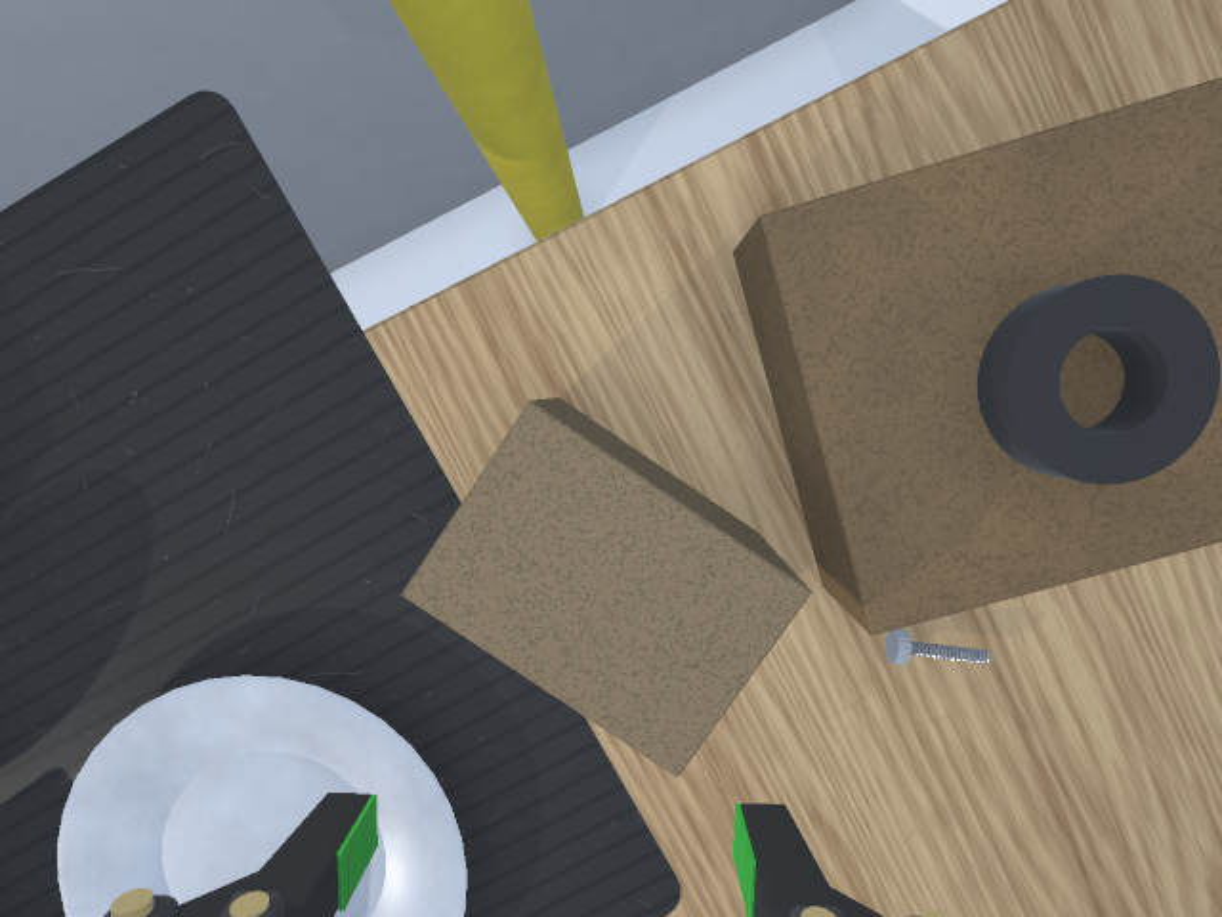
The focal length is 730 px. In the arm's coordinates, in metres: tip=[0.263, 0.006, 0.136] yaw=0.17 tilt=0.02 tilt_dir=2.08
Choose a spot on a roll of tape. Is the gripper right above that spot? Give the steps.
Roll of tape: at (1152, 388)
Where the gripper would land: (587, 633)
Offset right in the picture ~ 0.172 m
Offset up in the picture ~ 0.076 m
Picture right, in the arm's axes = (cos(yaw), sin(yaw)) = (cos(0.17), sin(0.17)) = (0.986, 0.169)
Picture up, in the arm's axes = (-sin(yaw), cos(yaw)) = (-0.169, 0.986)
Move = offset right * picture right + offset up * picture up = 0.172 * (0.986, 0.169) + 0.076 * (-0.169, 0.986) = (0.157, 0.104) m
Goal = tip + move = (0.263, 0.006) + (0.157, 0.104) = (0.420, 0.110) m
Length of the move = sqrt(0.157**2 + 0.104**2) = 0.188 m
Lined up (within 0.02 m)? 0.188 >= 0.02, so no
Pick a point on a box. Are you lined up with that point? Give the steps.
Box: at (608, 583)
Where the gripper would land: (587, 633)
Offset right in the picture ~ 0.007 m
Offset up in the picture ~ 0.015 m
Picture right, in the arm's axes = (cos(yaw), sin(yaw)) = (cos(0.17), sin(0.17)) = (0.986, 0.169)
Picture up, in the arm's axes = (-sin(yaw), cos(yaw)) = (-0.169, 0.986)
Move = offset right * picture right + offset up * picture up = 0.007 * (0.986, 0.169) + 0.015 * (-0.169, 0.986) = (0.004, 0.016) m
Goal = tip + move = (0.263, 0.006) + (0.004, 0.016) = (0.267, 0.022) m
Length of the move = sqrt(0.004**2 + 0.016**2) = 0.016 m
Lined up (within 0.02 m)? 0.016 < 0.02, so yes
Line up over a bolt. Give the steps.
Bolt: at (905, 646)
Where the gripper would land: (587, 633)
Offset right in the picture ~ 0.127 m
Offset up in the picture ~ -0.030 m
Picture right, in the arm's axes = (cos(yaw), sin(yaw)) = (cos(0.17), sin(0.17)) = (0.986, 0.169)
Picture up, in the arm's axes = (-sin(yaw), cos(yaw)) = (-0.169, 0.986)
Move = offset right * picture right + offset up * picture up = 0.127 * (0.986, 0.169) + (-0.030) * (-0.169, 0.986) = (0.130, -0.008) m
Goal = tip + move = (0.263, 0.006) + (0.130, -0.008) = (0.393, -0.002) m
Length of the move = sqrt(0.130**2 + (-0.008)**2) = 0.130 m
Lined up already (within 0.02 m)? 0.130 >= 0.02, so no
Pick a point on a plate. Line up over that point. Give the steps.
Plate: at (245, 791)
Where the gripper would land: (587, 633)
Offset right in the picture ~ -0.154 m
Offset up in the picture ~ -0.106 m
Picture right, in the arm's axes = (cos(yaw), sin(yaw)) = (cos(0.17), sin(0.17)) = (0.986, 0.169)
Picture up, in the arm's axes = (-sin(yaw), cos(yaw)) = (-0.169, 0.986)
Move = offset right * picture right + offset up * picture up = -0.154 * (0.986, 0.169) + (-0.106) * (-0.169, 0.986) = (-0.134, -0.131) m
Goal = tip + move = (0.263, 0.006) + (-0.134, -0.131) = (0.129, -0.125) m
Length of the move = sqrt((-0.134)**2 + (-0.131)**2) = 0.187 m
Lined up already (within 0.02 m)? 0.187 >= 0.02, so no
